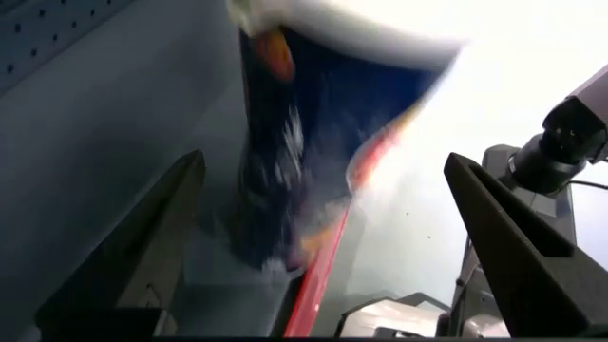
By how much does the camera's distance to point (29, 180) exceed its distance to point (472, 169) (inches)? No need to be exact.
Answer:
About 5 inches.
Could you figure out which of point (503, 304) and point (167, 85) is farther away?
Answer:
Point (167, 85).
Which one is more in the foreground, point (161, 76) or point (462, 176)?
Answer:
Point (462, 176).
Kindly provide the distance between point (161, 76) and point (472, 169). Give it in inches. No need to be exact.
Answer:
About 12 inches.
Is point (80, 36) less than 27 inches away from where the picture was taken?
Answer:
Yes.
